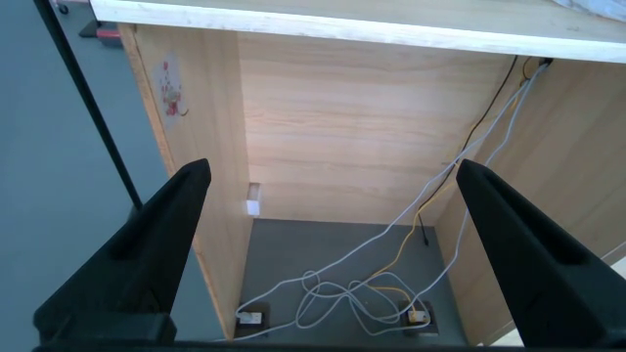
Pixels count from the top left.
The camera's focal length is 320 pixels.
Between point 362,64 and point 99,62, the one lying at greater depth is point 99,62.
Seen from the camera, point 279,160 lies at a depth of one hundred thirteen centimetres.
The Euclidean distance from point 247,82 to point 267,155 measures twenty-eight centimetres.
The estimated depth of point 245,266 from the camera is one hundred twenty-two centimetres.
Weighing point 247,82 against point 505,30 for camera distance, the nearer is point 505,30.
